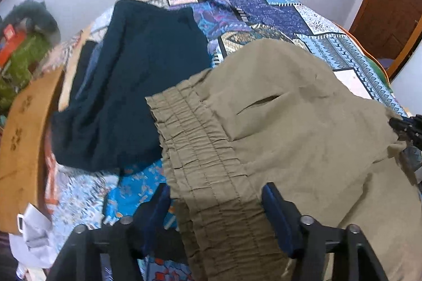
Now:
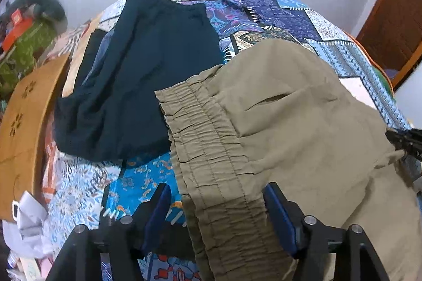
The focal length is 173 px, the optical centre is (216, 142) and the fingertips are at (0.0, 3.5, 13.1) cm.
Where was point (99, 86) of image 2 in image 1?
[91, 98]
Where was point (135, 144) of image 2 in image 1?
[130, 152]
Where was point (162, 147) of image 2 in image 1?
[156, 153]
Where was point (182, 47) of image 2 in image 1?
[170, 53]
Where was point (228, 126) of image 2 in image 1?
[220, 131]
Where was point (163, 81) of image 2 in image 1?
[154, 87]
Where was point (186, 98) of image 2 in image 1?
[177, 104]
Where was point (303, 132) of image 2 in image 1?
[296, 132]
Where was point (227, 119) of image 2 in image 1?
[218, 124]
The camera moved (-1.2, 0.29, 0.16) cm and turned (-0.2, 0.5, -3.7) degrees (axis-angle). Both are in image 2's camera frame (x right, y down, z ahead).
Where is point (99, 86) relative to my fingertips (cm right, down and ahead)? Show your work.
Same point in image 1: (91, 98)
Lens distortion: too large to triangulate
Depth ≈ 18.2 cm
Right of the camera ≈ -15.7 cm
Down from the camera ≈ -7.5 cm
Offset = (right, down, depth) − fingertips = (-15.7, -7.5, 18.2) − (0.0, 3.5, 13.1) = (-15.7, -11.0, 5.1) cm
Between the fingers? no
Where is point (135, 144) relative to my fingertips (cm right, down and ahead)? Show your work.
Same point in image 1: (130, 152)
Lens distortion: small
With the camera's turn undone = (130, 152) rotated by (0.2, -0.5, 3.7) degrees = (128, 146)
Parallax in x = 128 − 135 = -7 px, too small to triangulate
Depth ≈ 19.8 cm
Right of the camera ≈ -10.1 cm
Down from the camera ≈ 0.3 cm
Offset = (right, down, depth) − fingertips = (-10.1, 0.3, 19.8) − (0.0, 3.5, 13.1) = (-10.1, -3.2, 6.7) cm
Between the fingers? no
